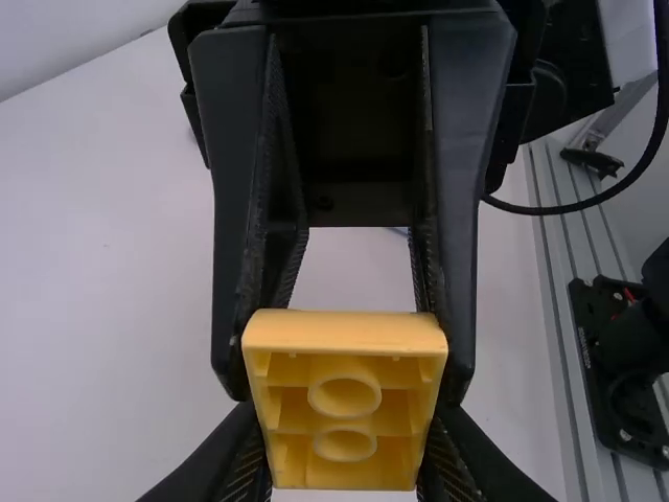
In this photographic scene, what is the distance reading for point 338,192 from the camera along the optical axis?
0.436 feet

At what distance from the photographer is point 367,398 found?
7.5 cm

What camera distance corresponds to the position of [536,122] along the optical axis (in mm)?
182

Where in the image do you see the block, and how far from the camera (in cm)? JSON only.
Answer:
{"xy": [345, 402], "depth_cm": 7.6}

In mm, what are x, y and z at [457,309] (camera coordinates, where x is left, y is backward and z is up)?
(-18, -65, -9)

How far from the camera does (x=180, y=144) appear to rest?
49.0cm

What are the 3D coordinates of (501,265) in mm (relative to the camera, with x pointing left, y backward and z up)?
(-207, -536, -13)

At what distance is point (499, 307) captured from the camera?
0.48 m

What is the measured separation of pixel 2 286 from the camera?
316 mm

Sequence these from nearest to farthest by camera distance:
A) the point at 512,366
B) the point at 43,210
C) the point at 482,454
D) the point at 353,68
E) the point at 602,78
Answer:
the point at 482,454, the point at 353,68, the point at 602,78, the point at 43,210, the point at 512,366

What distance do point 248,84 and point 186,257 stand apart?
329 millimetres

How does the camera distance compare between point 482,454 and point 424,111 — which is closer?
point 482,454

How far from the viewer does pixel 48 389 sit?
28.0cm

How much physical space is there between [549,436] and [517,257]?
246 millimetres

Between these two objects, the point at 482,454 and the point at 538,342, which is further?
the point at 538,342

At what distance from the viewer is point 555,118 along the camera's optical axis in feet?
0.60

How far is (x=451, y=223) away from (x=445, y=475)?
42mm

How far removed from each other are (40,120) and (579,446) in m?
0.65
